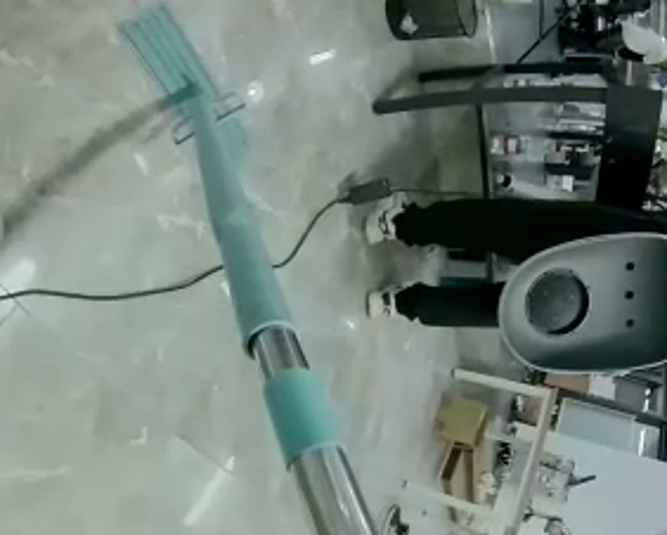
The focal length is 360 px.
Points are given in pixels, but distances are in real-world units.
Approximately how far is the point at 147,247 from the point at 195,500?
593mm

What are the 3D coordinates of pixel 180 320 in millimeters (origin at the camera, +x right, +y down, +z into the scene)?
(-315, 98, 716)

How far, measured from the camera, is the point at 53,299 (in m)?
0.52

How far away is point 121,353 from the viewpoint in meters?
0.61

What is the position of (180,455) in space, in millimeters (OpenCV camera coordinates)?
(-357, 401, 700)

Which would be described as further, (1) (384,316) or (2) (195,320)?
(1) (384,316)

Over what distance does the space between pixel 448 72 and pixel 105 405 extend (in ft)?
5.34

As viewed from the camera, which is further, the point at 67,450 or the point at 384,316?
the point at 384,316

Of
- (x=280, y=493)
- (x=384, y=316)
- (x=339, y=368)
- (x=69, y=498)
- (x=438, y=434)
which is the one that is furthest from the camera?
(x=438, y=434)

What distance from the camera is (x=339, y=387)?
3.981ft

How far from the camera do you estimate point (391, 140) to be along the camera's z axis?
1368 mm

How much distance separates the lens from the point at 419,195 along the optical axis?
5.293ft

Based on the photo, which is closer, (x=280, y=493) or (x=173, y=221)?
(x=173, y=221)

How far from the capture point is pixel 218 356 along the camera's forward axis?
0.80 metres

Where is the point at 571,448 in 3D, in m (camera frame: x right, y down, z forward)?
(3.381, 2.377, 3.906)

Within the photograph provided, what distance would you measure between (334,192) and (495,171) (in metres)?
0.61

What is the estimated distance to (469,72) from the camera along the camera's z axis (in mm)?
1393

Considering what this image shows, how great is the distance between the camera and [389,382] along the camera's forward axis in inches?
61.07

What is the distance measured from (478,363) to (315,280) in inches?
82.88

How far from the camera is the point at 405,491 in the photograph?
193.7cm

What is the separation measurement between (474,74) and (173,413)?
1.57 meters

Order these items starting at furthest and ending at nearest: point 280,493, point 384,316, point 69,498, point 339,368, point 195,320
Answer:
point 384,316, point 339,368, point 280,493, point 195,320, point 69,498

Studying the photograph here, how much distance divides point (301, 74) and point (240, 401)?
858 millimetres
